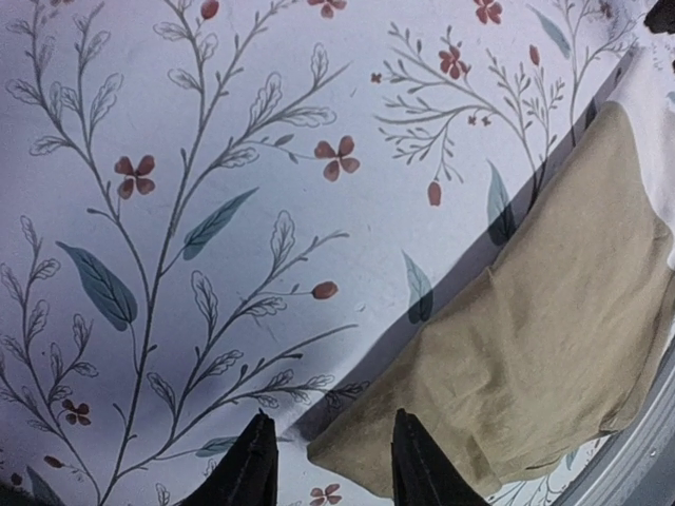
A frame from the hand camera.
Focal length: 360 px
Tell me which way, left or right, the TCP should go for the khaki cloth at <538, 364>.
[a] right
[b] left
a
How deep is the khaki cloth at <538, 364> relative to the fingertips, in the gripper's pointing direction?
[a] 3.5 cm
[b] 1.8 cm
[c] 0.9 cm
a
